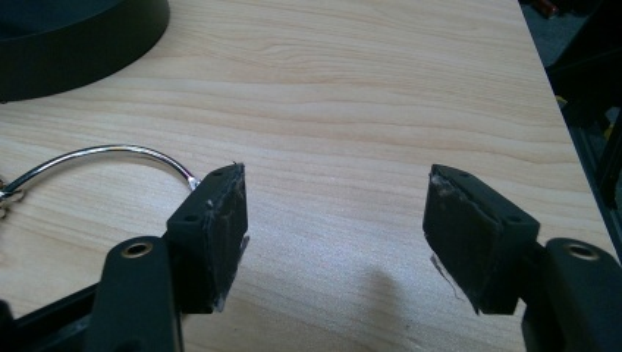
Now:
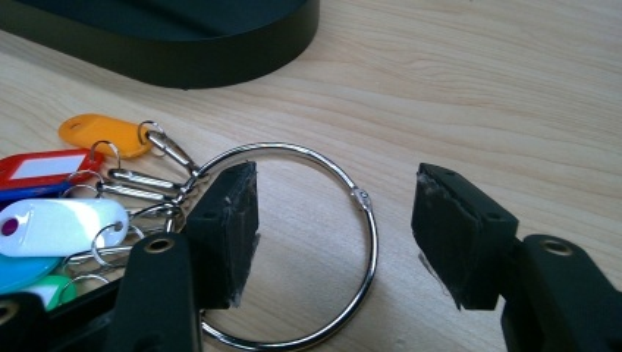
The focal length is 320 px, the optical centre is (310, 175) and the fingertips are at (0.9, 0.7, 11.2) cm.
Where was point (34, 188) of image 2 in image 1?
out of view
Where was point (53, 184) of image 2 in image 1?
out of view
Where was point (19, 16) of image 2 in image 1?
out of view
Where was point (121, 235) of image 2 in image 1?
out of view
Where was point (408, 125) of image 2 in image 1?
[258, 109]
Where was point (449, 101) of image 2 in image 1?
[302, 81]
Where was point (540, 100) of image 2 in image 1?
[390, 70]
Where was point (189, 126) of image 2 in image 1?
[5, 142]
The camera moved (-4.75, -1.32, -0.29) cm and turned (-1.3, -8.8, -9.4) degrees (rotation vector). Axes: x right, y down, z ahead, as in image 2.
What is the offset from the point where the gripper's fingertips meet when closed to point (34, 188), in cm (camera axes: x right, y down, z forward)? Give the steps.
In image 1: out of view, so can't triangulate
Depth: about 13.2 cm
Right of the camera = (x - centre x) * depth / focal length = (34 - 310) * 13.2 / 320 = -11.4 cm
Down from the camera = (y - centre y) * depth / focal length = (188 - 175) * 13.2 / 320 = 0.5 cm
From the fingertips = (right, down, depth) - fingertips = (-11.4, 0.5, 13.2) - (0.9, 0.7, 11.2) = (-12.3, -0.2, 2.0) cm
Between the fingers? no
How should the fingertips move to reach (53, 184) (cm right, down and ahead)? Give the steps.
In image 1: out of view, so can't triangulate
Depth: about 13.4 cm
Right of the camera = (x - centre x) * depth / focal length = (53 - 310) * 13.4 / 320 = -10.8 cm
Down from the camera = (y - centre y) * depth / focal length = (184 - 175) * 13.4 / 320 = 0.4 cm
From the fingertips = (right, down, depth) - fingertips = (-10.8, 0.4, 13.4) - (0.9, 0.7, 11.2) = (-11.7, -0.3, 2.2) cm
Between the fingers? no
